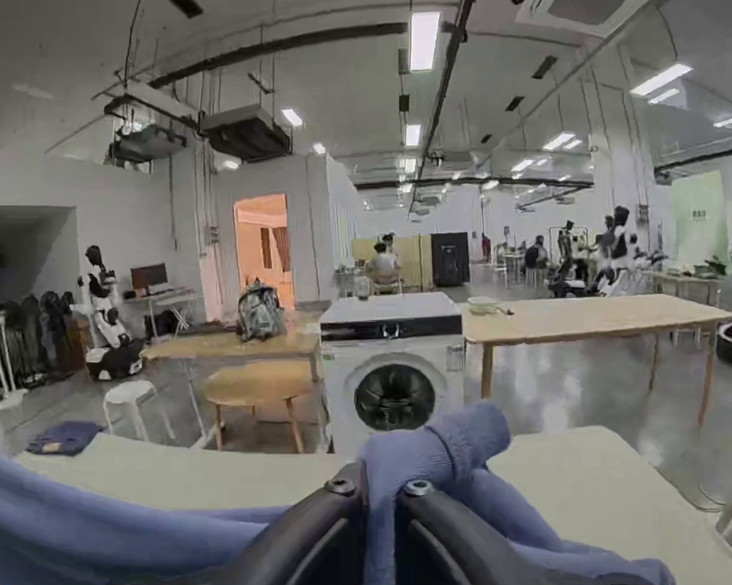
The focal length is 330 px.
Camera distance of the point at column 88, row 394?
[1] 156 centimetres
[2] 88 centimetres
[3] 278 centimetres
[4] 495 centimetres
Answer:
[3] 278 centimetres
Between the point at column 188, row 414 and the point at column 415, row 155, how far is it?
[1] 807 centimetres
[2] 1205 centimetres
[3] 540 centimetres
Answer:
[1] 807 centimetres
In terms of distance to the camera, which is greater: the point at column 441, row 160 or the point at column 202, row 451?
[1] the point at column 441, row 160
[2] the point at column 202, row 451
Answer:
[1] the point at column 441, row 160
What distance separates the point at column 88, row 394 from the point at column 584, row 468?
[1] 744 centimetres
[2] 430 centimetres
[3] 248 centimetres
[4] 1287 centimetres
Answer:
[2] 430 centimetres
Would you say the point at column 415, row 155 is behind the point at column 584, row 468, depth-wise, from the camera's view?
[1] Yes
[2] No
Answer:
[1] Yes
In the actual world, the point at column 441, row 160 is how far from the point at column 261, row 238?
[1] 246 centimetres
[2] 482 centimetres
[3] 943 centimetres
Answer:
[2] 482 centimetres
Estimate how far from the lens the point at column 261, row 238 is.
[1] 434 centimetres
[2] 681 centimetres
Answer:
[2] 681 centimetres
